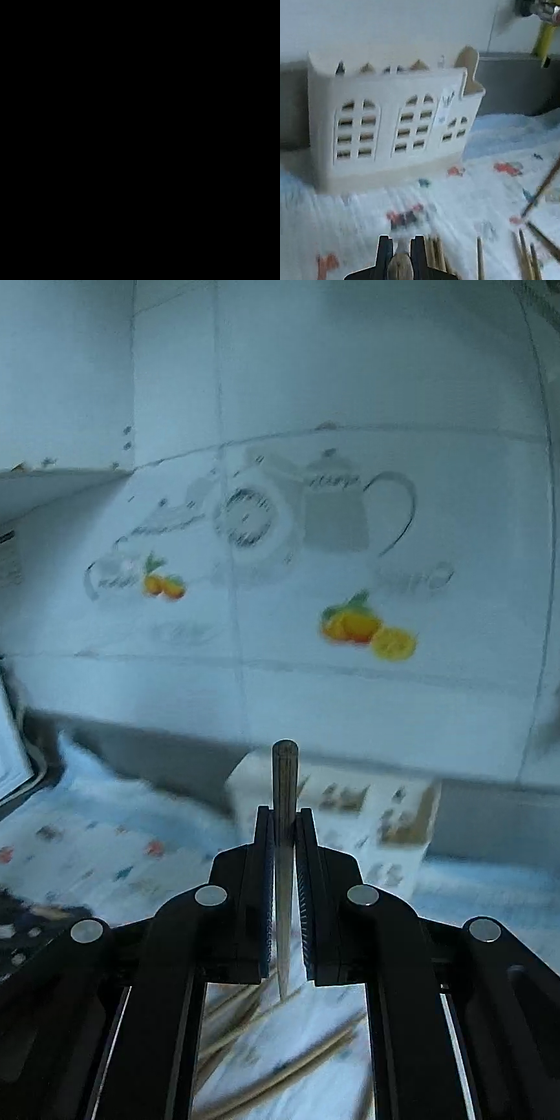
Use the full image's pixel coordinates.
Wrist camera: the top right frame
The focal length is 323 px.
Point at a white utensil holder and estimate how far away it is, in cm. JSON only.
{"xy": [390, 125], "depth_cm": 31.4}
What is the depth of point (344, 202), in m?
0.339
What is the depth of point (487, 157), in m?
0.440
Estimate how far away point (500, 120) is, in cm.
51.9
